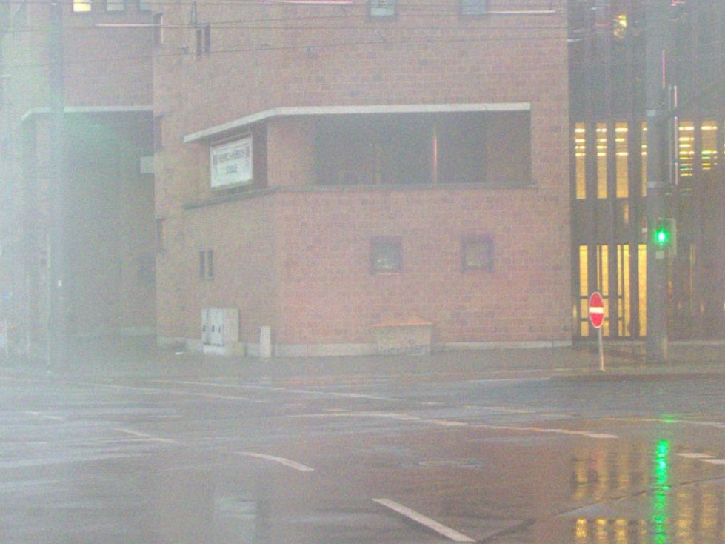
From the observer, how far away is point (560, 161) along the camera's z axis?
66929mm

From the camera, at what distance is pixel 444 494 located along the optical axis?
6694cm

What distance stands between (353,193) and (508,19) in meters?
6.08

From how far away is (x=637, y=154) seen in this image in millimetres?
66763

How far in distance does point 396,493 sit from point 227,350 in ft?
29.6

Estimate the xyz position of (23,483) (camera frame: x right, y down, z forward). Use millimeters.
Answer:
(-10595, 6566, 78890)

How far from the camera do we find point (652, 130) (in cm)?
6665

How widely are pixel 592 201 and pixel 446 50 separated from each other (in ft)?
18.1

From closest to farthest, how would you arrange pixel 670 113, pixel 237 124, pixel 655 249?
pixel 670 113 → pixel 655 249 → pixel 237 124

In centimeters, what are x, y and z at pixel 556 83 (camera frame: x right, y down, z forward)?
(509, -492, 6697)

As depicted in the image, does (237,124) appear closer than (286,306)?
No

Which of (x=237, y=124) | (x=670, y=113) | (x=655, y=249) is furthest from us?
(x=237, y=124)

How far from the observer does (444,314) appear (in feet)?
220

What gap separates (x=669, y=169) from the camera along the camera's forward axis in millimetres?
59028

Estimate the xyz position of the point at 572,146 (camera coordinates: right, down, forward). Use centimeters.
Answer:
(550, -327, 6693)

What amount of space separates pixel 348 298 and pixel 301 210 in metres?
2.61

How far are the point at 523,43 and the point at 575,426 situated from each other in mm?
40523

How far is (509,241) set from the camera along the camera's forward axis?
67086 mm

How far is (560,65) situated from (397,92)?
14.2 ft

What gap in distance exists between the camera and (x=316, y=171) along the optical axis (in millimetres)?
68608

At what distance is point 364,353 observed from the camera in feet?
219

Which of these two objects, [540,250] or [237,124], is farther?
[237,124]

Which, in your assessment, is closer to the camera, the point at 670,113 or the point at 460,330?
the point at 670,113
